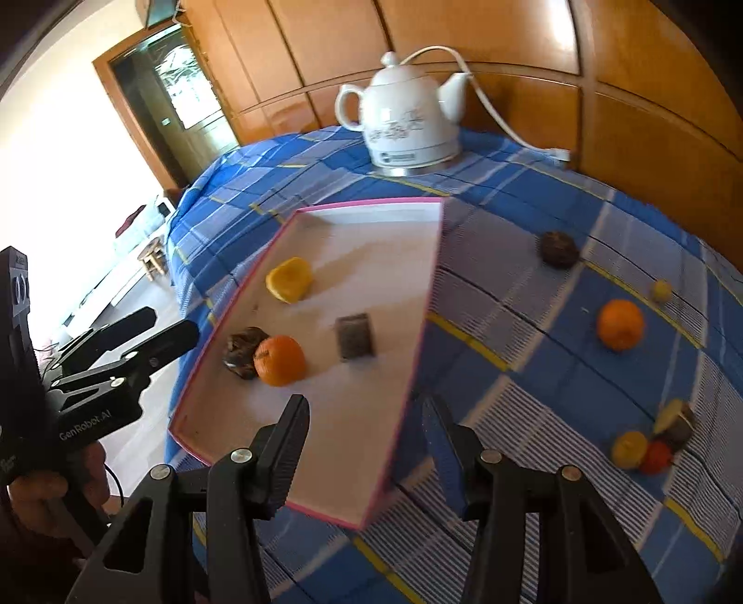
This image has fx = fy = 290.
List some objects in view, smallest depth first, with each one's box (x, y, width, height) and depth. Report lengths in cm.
orange fruit: [254, 335, 52, 52], 19.4 cm
dark brown dried mushroom: [538, 231, 42, 38], 21.0 cm
dark brown dried mushroom: [223, 327, 46, 53], 22.3 cm
yellow fruit: [266, 257, 47, 46], 25.5 cm
white tray: [169, 197, 274, 331], 27.7 cm
white electric kettle: [335, 52, 134, 116], 30.9 cm
wooden stool: [137, 237, 29, 45], 154.1 cm

